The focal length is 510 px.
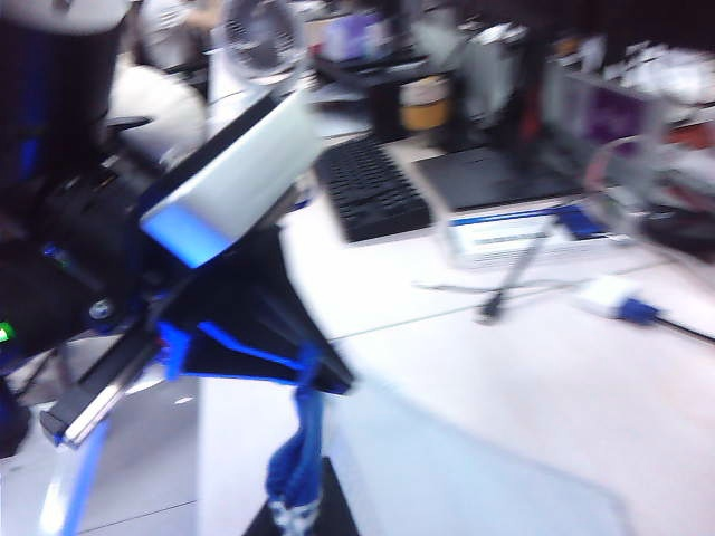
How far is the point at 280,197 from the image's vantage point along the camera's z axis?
16.0cm

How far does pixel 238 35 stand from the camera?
1.242 meters

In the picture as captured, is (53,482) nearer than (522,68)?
Yes

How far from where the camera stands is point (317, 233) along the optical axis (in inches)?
30.00

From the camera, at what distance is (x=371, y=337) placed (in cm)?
54.3

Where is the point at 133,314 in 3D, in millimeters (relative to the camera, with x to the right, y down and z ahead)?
(-99, 21, 218)

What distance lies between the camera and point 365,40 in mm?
1215

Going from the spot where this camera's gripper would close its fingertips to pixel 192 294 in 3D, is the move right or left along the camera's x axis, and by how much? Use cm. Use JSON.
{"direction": "left", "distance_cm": 6.0}

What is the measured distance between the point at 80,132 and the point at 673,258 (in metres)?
0.637

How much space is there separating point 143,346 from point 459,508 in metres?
0.266

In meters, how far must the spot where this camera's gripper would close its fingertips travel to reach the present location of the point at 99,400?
0.137

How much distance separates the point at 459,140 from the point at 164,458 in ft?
3.574

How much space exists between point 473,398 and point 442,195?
0.423 meters

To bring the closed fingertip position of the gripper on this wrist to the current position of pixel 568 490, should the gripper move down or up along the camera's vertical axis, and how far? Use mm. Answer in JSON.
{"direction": "down", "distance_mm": 127}

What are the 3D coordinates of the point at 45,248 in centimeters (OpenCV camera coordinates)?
(-14.1, -0.8, 22.6)

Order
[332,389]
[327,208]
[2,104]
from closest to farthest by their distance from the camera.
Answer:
[2,104], [332,389], [327,208]

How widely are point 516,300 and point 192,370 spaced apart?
421 millimetres

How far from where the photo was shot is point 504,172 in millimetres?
861

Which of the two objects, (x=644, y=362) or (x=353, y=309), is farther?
(x=353, y=309)

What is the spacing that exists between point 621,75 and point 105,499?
4.637ft

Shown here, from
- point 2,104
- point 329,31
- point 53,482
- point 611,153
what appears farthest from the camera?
point 329,31

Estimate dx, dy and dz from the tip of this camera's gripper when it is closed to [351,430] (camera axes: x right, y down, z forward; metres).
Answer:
(-0.002, 0.105, 0.345)

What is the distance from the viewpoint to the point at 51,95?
194 millimetres

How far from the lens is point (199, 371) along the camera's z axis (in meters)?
0.237

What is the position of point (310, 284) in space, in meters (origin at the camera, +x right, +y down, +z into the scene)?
(-0.069, 0.023, 0.646)

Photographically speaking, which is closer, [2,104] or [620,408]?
[2,104]

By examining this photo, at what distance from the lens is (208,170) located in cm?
14.2
